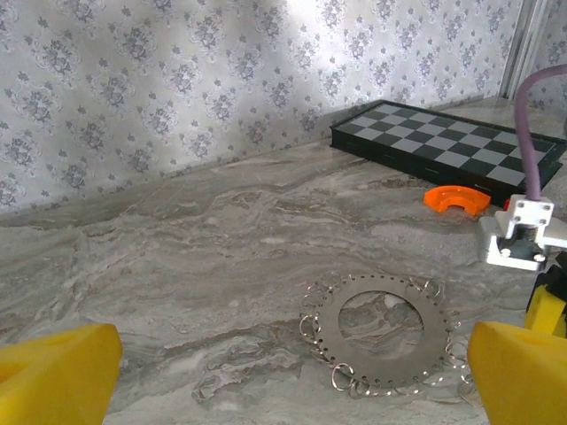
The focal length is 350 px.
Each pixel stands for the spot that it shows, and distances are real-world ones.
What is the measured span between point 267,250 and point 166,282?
13.5 centimetres

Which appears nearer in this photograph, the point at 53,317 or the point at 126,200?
the point at 53,317

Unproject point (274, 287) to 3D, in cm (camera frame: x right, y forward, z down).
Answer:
(-1.6, 41.5, 8.8)

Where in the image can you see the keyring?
[341, 341]

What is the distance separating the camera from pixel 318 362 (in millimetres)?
333

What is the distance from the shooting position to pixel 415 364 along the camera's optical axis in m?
0.323

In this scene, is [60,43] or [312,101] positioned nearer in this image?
[60,43]

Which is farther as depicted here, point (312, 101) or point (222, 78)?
point (312, 101)

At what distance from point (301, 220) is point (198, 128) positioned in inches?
11.63

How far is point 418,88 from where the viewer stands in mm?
788

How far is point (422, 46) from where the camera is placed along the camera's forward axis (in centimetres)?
73.8

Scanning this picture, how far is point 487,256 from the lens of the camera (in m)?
0.233

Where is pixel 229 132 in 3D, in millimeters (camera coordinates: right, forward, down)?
(-114, 685, -159)

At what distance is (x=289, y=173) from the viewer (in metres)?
0.626

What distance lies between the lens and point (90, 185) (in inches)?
25.34

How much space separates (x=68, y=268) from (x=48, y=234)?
115 millimetres

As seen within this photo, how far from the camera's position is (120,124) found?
1.994ft

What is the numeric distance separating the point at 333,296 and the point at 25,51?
56.9 cm
